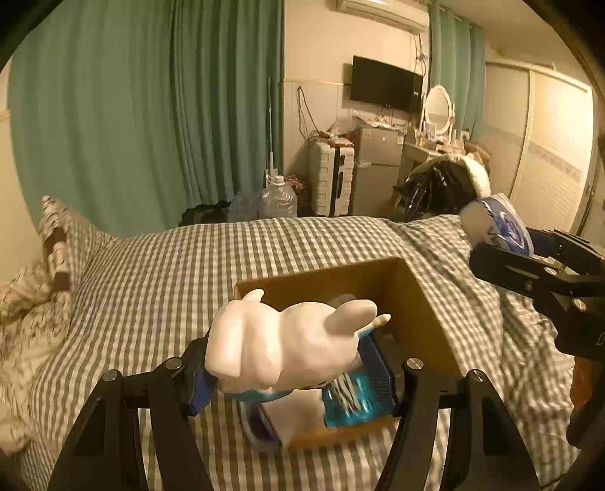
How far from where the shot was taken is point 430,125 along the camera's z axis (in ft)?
5.404

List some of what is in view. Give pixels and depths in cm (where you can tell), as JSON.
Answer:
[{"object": "white animal figurine", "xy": [287, 344], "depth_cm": 8.0}, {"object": "TV", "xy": [386, 83], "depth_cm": 147.4}, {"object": "white suitcase", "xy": [333, 181], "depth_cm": 163.5}, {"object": "tissue pack", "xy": [499, 229]}, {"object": "grey checked bedspread", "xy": [170, 283], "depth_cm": 38.7}, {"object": "open cardboard box", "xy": [424, 304], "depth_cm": 23.7}]

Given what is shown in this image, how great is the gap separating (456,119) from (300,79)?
63.92 inches

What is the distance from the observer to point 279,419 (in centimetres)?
14.9

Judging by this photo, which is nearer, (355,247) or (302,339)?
(302,339)

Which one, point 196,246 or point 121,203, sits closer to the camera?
point 196,246

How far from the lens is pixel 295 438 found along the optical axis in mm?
143

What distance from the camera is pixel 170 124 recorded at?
4.811ft

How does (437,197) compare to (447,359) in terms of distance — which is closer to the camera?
(447,359)

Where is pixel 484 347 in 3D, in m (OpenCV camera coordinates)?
(0.334, 0.156, 0.281)

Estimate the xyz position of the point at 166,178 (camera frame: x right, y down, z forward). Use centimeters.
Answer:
(-93.2, -58.2, 144.7)

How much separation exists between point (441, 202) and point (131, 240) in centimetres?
139.3

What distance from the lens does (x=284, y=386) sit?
0.264 ft

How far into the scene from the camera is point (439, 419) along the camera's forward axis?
206mm

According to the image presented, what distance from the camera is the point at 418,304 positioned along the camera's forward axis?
9.79 inches

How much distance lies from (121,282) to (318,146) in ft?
5.098

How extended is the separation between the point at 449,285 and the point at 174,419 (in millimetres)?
486

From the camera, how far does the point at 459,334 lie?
30.5 cm
